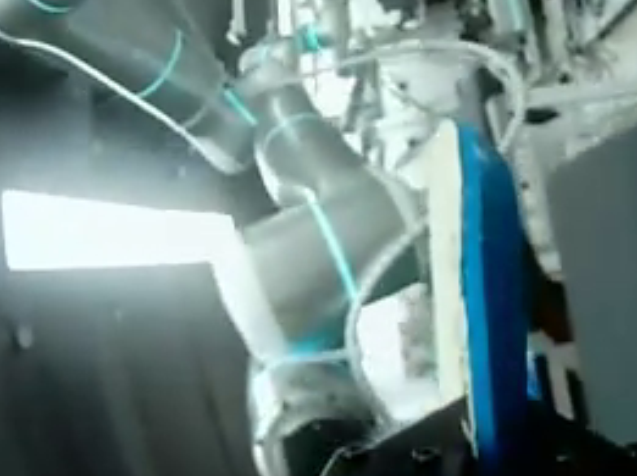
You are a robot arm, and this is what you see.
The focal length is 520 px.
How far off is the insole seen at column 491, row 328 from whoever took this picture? Roughly 9 cm from the viewpoint.
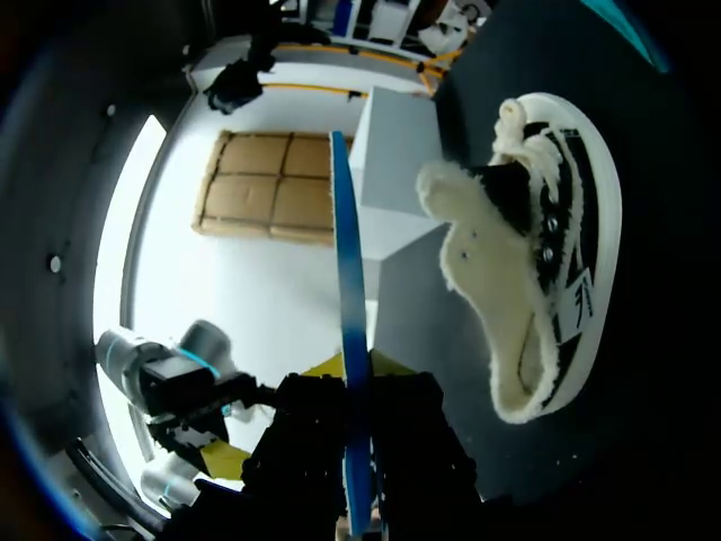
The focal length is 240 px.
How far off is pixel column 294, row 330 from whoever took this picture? Roughly 146 cm from the viewpoint.
